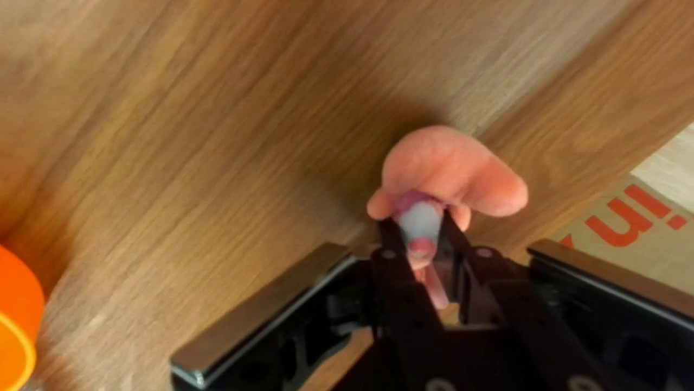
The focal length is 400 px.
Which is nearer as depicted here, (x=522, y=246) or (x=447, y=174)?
(x=447, y=174)

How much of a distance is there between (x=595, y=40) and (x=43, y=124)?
0.203 meters

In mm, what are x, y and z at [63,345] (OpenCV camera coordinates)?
(-132, 69, 185)

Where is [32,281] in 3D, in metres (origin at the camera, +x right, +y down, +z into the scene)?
(-0.119, 0.031, 0.150)

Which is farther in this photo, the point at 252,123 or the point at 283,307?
the point at 252,123

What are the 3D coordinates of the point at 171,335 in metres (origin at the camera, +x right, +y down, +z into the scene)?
(-0.088, 0.068, 0.196)

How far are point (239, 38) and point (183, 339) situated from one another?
0.150m

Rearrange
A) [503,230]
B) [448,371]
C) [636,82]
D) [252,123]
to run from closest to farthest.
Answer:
[448,371], [252,123], [636,82], [503,230]

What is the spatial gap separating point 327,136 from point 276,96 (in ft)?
0.081

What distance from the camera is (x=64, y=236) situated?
155mm

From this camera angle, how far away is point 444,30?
0.142 meters

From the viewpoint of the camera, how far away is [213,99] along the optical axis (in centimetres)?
13.8

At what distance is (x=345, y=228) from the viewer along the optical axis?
0.596ft

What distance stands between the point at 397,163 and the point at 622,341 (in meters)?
0.088

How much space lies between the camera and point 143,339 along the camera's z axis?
0.636ft

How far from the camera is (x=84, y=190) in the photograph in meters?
0.149

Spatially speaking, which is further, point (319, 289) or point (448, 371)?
point (319, 289)

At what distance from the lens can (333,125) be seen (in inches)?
6.01

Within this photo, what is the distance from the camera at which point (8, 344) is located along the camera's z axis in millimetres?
146

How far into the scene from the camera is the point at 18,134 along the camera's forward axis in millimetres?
133

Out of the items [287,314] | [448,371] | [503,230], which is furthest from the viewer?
[503,230]

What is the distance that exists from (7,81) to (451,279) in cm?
14.9

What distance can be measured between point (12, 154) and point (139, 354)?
0.368 ft
